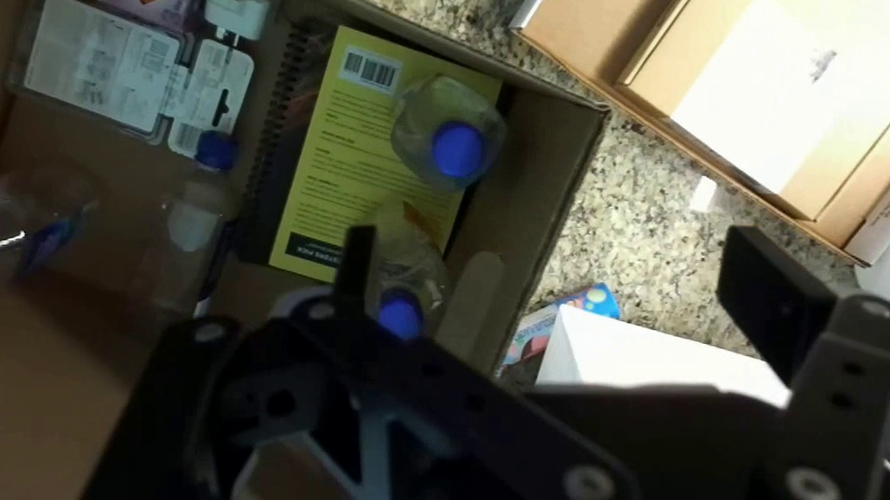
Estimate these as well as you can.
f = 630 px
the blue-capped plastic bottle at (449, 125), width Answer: 64mm
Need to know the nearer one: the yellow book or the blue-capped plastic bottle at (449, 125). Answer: The blue-capped plastic bottle
